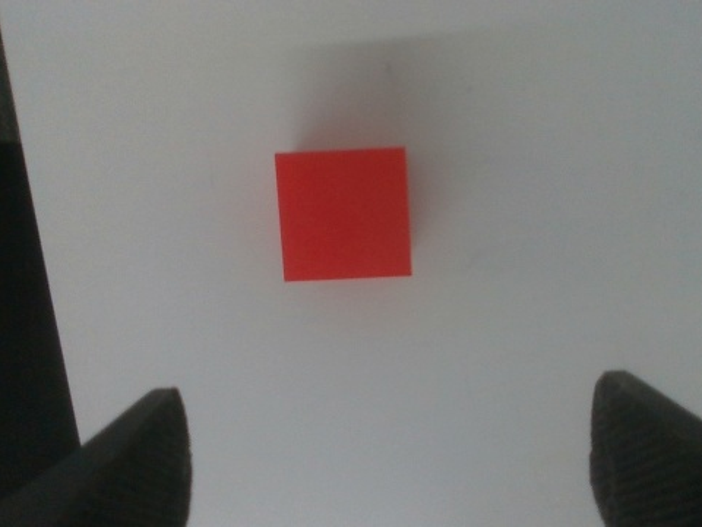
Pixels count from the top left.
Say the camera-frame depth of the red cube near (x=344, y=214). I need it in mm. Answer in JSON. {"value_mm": 245}
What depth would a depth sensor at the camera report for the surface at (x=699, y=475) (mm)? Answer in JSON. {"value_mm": 82}
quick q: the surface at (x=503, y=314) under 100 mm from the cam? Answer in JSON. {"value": false}
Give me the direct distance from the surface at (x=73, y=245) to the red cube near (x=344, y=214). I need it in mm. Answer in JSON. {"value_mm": 136}
